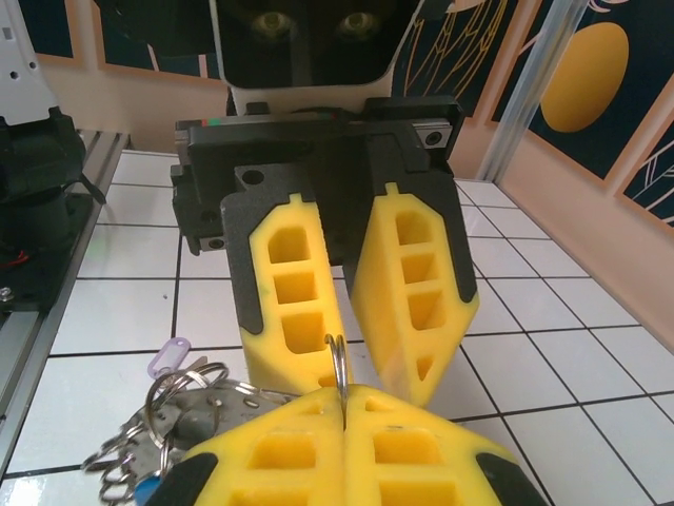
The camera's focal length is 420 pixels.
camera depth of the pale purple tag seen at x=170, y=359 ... 36.9 cm
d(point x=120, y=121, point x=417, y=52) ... 52.0 cm
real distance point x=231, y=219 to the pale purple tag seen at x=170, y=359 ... 30.1 cm
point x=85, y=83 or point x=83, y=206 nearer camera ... point x=83, y=206
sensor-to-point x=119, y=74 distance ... 64.1 cm
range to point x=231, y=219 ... 11.1 cm
